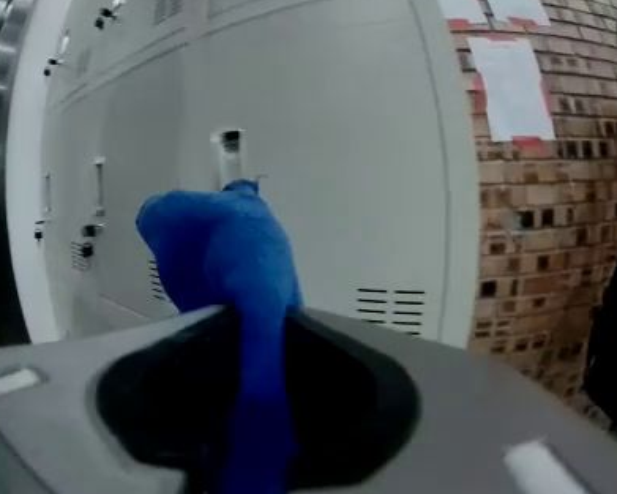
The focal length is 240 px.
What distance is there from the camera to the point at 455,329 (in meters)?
0.24

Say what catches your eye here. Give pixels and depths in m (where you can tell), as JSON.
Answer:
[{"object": "brick wall", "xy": [575, 24]}, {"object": "cloth", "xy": [228, 245], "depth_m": 0.105}, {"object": "door", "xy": [322, 134], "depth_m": 0.227}]

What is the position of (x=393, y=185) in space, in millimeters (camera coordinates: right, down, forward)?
(84, -57, 225)

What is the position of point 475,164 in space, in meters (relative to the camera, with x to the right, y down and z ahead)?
(0.164, -0.070, 0.204)

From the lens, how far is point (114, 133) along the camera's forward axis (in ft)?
0.95

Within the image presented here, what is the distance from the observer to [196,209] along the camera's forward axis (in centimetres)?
10.5

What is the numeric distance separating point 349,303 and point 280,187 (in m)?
0.14

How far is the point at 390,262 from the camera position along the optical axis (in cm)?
24.3

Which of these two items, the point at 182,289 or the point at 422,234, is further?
the point at 422,234

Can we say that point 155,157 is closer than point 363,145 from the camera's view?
No

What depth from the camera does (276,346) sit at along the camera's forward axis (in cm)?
10.9

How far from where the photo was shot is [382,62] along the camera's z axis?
0.641 ft

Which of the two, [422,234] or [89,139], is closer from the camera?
[422,234]

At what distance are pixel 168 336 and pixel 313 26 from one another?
0.31 m

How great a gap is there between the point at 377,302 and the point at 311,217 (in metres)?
0.11

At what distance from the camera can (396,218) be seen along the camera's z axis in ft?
0.76

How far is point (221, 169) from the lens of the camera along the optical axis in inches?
10.19

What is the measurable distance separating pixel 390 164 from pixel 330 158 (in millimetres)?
60
